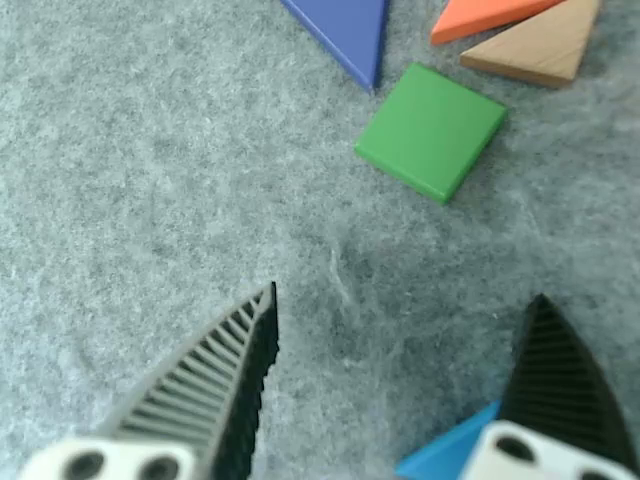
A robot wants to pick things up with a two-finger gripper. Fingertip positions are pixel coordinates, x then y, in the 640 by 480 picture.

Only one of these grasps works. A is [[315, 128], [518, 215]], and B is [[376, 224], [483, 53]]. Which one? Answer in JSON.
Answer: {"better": "A", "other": "blocked"}

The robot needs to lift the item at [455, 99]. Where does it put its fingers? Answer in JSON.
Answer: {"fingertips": [[331, 142], [540, 134]]}

